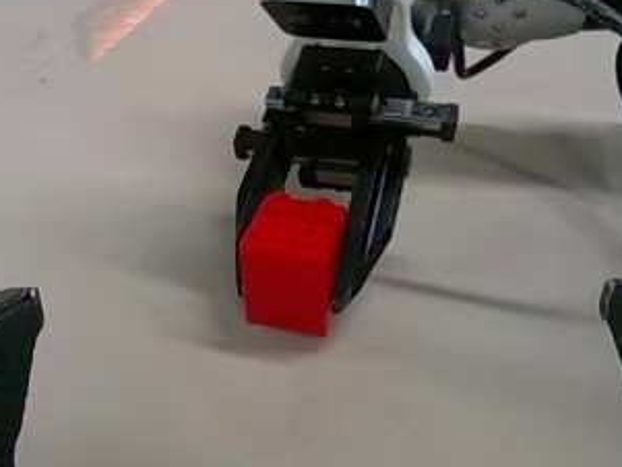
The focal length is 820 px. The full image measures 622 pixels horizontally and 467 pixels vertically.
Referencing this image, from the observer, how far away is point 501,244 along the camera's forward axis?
34.7 centimetres

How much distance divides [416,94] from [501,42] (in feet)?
0.219

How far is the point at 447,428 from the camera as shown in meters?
0.260

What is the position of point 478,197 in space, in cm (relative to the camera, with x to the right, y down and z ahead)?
(7.5, -1.6, 38.1)

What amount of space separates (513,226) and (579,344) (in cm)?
7.9

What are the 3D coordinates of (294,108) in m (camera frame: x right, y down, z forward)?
(-0.007, -0.049, 0.322)

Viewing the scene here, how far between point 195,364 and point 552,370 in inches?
4.82

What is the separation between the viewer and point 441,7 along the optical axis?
0.359 m

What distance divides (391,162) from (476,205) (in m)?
0.073

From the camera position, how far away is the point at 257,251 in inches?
10.87

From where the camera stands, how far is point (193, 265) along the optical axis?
338 mm

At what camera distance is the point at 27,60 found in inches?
21.92

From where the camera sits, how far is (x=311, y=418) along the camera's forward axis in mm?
263

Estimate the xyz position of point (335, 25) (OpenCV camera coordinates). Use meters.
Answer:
(0.008, -0.072, 0.289)

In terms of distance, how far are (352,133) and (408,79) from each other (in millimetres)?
32

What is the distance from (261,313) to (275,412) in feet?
0.132

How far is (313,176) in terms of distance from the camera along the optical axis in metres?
0.339

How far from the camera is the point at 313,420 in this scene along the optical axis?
0.263 metres

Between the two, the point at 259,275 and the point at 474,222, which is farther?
the point at 474,222

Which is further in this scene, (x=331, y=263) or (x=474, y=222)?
(x=474, y=222)
